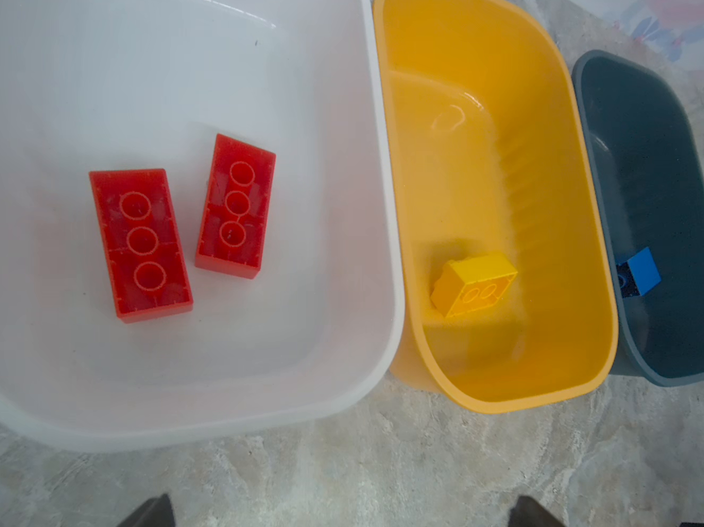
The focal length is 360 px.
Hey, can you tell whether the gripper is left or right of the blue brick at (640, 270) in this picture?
Left
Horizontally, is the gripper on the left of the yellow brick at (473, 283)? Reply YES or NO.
YES
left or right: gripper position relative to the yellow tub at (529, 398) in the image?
Left
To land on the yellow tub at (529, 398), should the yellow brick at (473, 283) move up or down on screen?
Down
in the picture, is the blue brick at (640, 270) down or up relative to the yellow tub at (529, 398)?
Up
